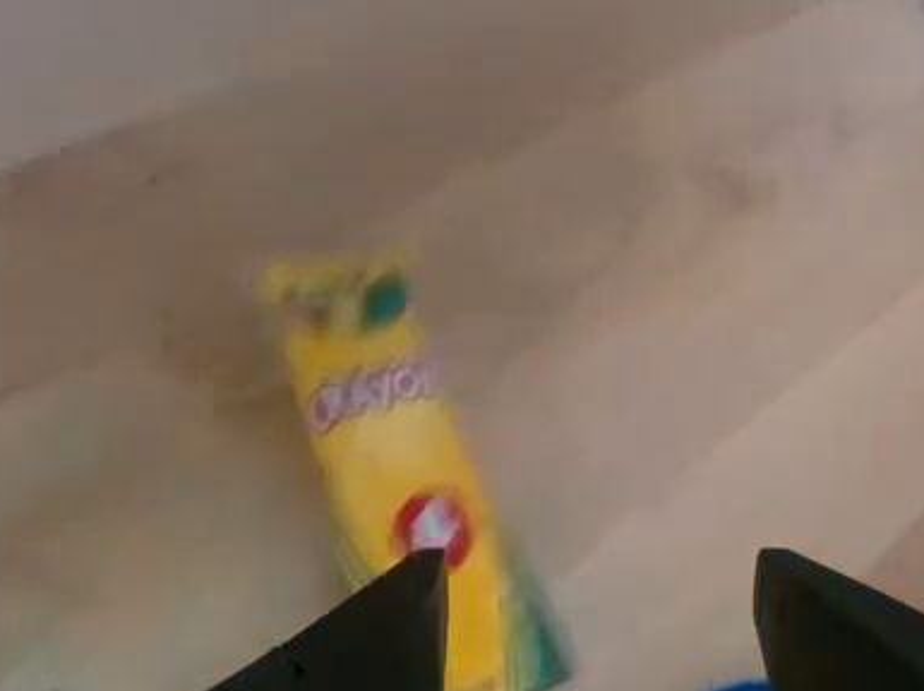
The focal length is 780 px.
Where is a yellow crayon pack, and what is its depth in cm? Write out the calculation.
Pixel: (406, 481)
Endpoints: (334, 510), (470, 453)
Span in the image = sqrt((470 - 334)^2 + (510 - 453)^2) = 147 px
Actual span ≈ 2.7 cm
Depth = focal length * actual span / span in the image = 780 * 2.7 / 147 = 14.3 cm
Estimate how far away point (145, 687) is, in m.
0.14
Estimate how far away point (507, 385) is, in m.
0.18
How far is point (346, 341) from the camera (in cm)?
14.9
